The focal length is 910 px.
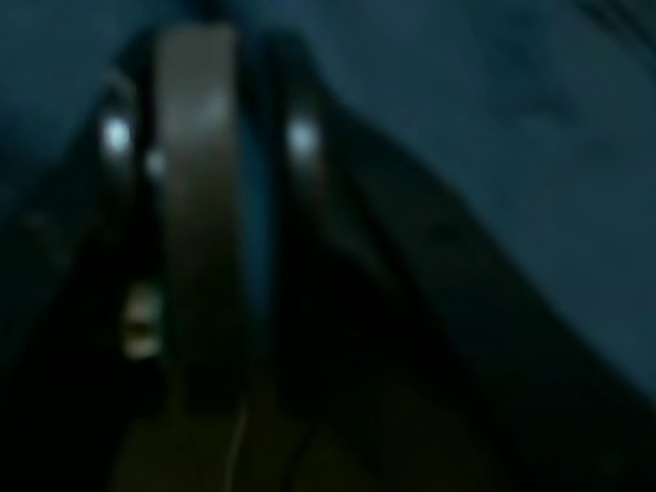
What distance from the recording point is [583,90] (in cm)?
19.3

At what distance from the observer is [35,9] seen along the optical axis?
16.4cm

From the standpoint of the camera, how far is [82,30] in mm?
166

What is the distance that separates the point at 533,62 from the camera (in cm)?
18.9

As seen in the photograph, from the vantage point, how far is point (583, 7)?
0.623 ft

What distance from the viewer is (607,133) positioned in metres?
0.196
